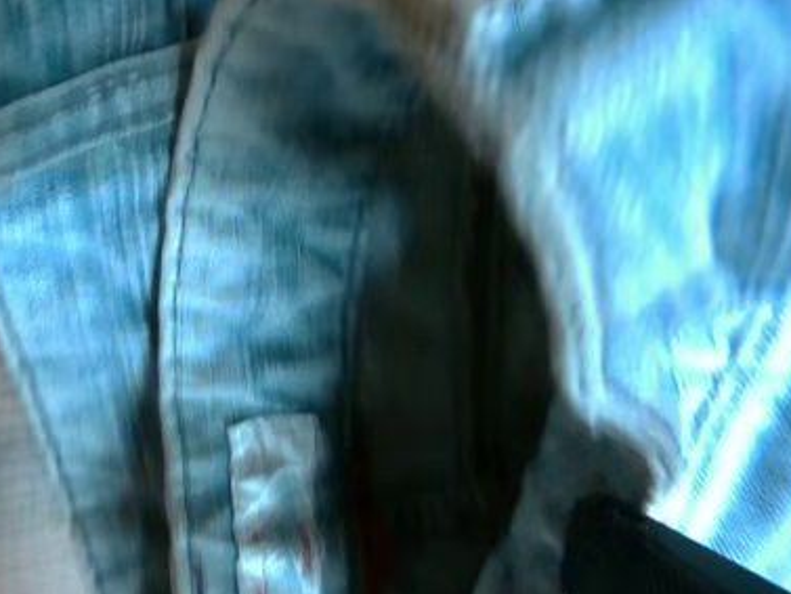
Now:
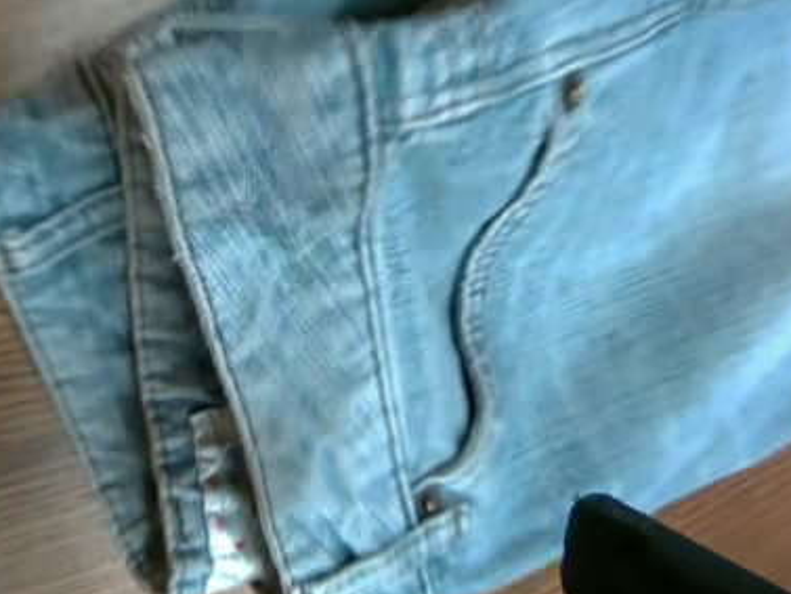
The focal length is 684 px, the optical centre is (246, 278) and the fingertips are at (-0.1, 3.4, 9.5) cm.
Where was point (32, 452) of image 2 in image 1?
out of view
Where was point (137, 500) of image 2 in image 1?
[126, 538]
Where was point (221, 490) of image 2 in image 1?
[263, 543]
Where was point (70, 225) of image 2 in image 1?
[78, 108]
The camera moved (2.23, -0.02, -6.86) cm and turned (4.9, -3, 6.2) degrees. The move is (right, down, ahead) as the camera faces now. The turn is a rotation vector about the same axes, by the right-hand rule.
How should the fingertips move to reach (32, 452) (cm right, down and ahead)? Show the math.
Same point in image 1: out of view, so can't triangulate
Depth by eye: about 20.0 cm
Right of the camera = (x - centre x) * depth / focal length = (32 - 246) * 20.0 / 684 = -6.3 cm
Down from the camera = (y - centre y) * depth / focal length = (452 - 278) * 20.0 / 684 = 5.1 cm
Offset = (right, down, depth) - fingertips = (-6.3, 5.1, 20.0) - (-0.1, 3.4, 9.5) = (-6.2, 1.7, 10.5) cm
Would closing now pinch that exact spot? no
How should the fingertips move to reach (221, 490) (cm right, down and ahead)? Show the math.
Same point in image 1: (263, 543)
Lens distortion: small
With the camera's turn undone = (263, 543) rotated by (-4.9, 3, -6.2) degrees = (333, 608)
Shift in y = 608 - 490 = 118 px
Pixels from centre = 608 - 278 = 330 px
Depth = (focal length * move down - pixels from centre * move ahead) / shift = (684 * (-0.02) - 330 * (-6.86)) / 118 = (-13.68 - (-2263.8)) / 118 = 2250.12 / 118 = 19.1 cm
Right of the camera = (x - centre x) * depth / focal length = (221 - 246) * 19.1 / 684 = -0.7 cm
Down from the camera = (y - centre y) * depth / focal length = (490 - 278) * 19.1 / 684 = 5.9 cm
Offset = (right, down, depth) - fingertips = (-0.7, 5.9, 19.1) - (-0.1, 3.4, 9.5) = (-0.6, 2.5, 9.6) cm
Would closing now pinch that exact spot? no
